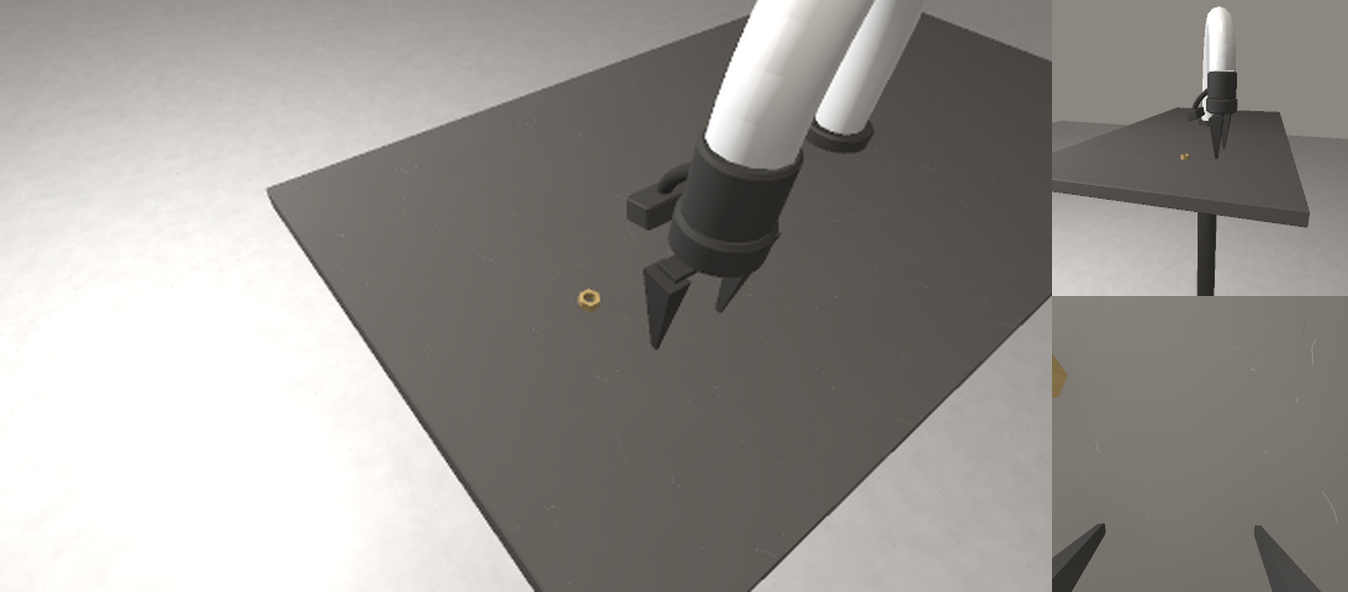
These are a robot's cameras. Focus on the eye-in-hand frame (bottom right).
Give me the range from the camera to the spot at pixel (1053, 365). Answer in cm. Approximately 7.8 cm.
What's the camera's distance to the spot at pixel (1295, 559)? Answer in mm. 113 mm from the camera.
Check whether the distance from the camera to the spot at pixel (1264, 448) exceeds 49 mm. Yes
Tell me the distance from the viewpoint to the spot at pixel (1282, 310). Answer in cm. Roughly 8.1 cm.
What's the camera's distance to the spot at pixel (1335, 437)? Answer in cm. Its depth is about 9.6 cm.
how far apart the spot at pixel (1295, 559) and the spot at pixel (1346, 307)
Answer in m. About 0.131 m, straight-line.
